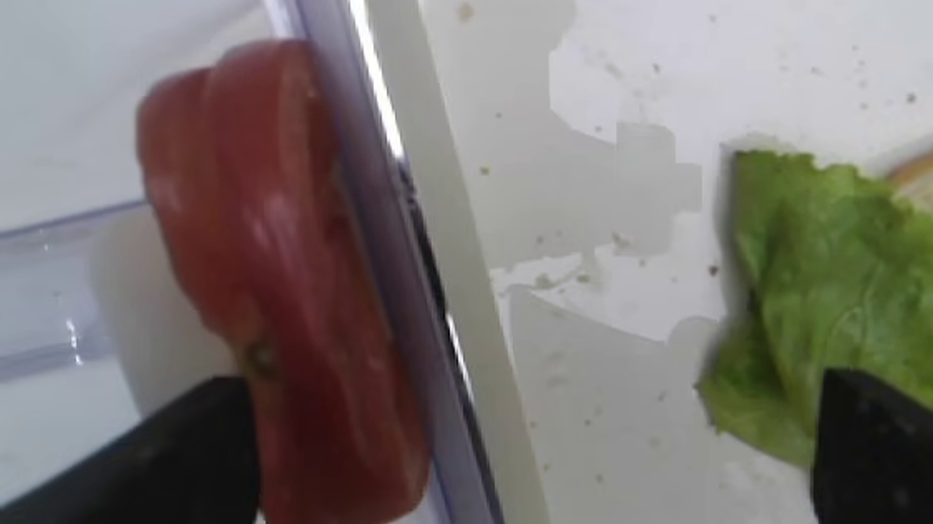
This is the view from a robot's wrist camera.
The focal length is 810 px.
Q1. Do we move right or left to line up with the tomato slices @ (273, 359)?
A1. To center on the tomato slices @ (273, 359), the arm must translate left.

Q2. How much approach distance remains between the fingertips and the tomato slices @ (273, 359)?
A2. The forward distance from the fingertips along the gripper's pointing direction to the tomato slices @ (273, 359) is 1.9 centimeters.

